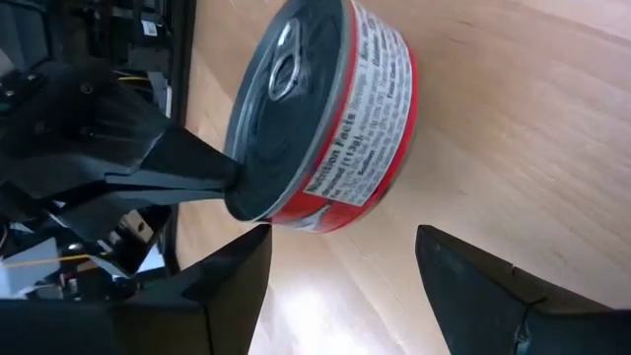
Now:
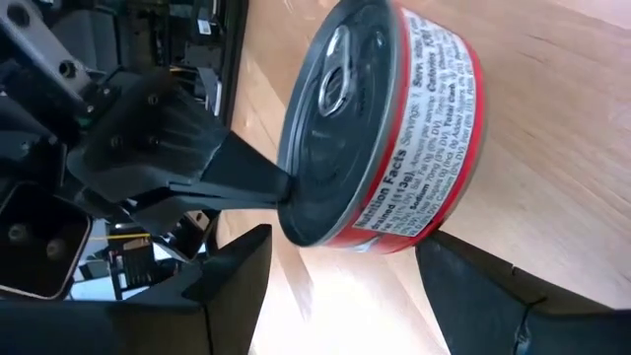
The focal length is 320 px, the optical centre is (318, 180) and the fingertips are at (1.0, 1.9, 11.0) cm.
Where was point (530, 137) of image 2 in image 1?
[463, 121]
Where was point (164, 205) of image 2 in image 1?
[98, 203]
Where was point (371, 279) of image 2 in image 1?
[336, 294]
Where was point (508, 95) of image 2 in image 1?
[440, 80]
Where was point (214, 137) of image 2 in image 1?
[155, 127]
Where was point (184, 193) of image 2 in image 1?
[123, 187]
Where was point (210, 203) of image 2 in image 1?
[152, 197]
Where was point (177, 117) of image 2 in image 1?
[114, 108]
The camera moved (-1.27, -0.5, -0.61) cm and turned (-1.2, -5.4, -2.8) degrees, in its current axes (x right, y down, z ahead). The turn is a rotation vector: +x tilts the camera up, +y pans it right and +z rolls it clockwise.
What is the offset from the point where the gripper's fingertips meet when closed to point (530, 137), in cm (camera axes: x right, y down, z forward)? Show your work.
Match in image 1: (463, 121)
Lens distortion: small
Without the rotation = (463, 121) rotated by (1.2, 5.4, 2.8) degrees = (505, 119)
Shift in x = 505 − 530 = -25 px
Pixels from centre = 505 − 318 = 187 px
Depth = (focal length × move right − pixels from centre × move ahead) ÷ shift = (320 × (-1.27) − 187 × (-0.61)) ÷ (-25) = (-406.4 − (-114.07)) ÷ (-25) = -292.33 ÷ (-25) = 11.7 cm
Right of the camera ≈ 7.9 cm
Down from the camera ≈ -1.6 cm
Offset = (right, down, depth) − fingertips = (7.9, -1.6, 11.7) − (1.0, 1.9, 11.0) = (6.9, -3.5, 0.7) cm
Would the fingertips close on that exact spot? no
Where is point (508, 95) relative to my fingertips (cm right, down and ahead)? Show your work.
Match in image 1: (440, 80)
Lens distortion: small
Without the rotation = (440, 80) rotated by (1.2, 5.4, 2.8) degrees = (482, 75)
Shift in x = 482 − 508 = -26 px
Pixels from centre = 482 − 318 = 164 px
Depth = (focal length × move right − pixels from centre × move ahead) ÷ shift = (320 × (-1.27) − 164 × (-0.61)) ÷ (-26) = (-406.4 − (-100.04)) ÷ (-26) = -306.36 ÷ (-26) = 11.8 cm
Right of the camera = (x − centre x) × depth ÷ focal length = (508 − 318) × 11.8 ÷ 320 = 7.0 cm
Down from the camera = (y − centre y) × depth ÷ focal length = (95 − 180) × 11.8 ÷ 320 = -3.1 cm
Offset = (right, down, depth) − fingertips = (7.0, -3.1, 11.8) − (1.0, 1.9, 11.0) = (6.0, -5.0, 0.8) cm
Would the fingertips close on that exact spot? no
